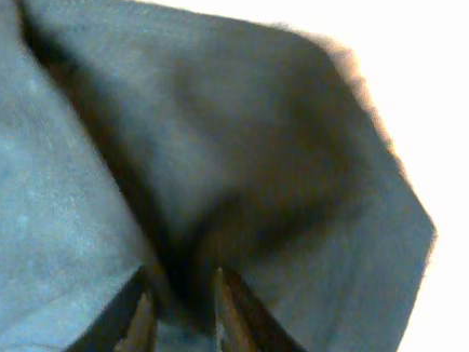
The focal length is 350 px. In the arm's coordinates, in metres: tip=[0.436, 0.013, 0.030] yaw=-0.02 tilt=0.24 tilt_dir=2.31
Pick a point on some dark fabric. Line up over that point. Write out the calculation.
Dark fabric: at (260, 179)
Going straight down, the gripper lands at: (201, 223)
Error right in the image ≈ 0.021 m
Error up in the image ≈ 0.016 m
Image right, in the arm's axes = (cos(yaw), sin(yaw)) = (cos(-0.02), sin(-0.02)) = (1.000, -0.020)
Image up, in the arm's axes = (-sin(yaw), cos(yaw)) = (0.020, 1.000)
Move = error right × image right + error up × image up = 0.021 × (1.000, -0.020) + 0.016 × (0.020, 1.000) = (0.021, 0.016) m
Goal = tip + move = (0.436, 0.013) + (0.021, 0.016) = (0.457, 0.029) m
Distance to move = √(0.021² + 0.016²) = 0.026 m
Lined up already (within 0.02 m)? 0.026 ≥ 0.02, so no
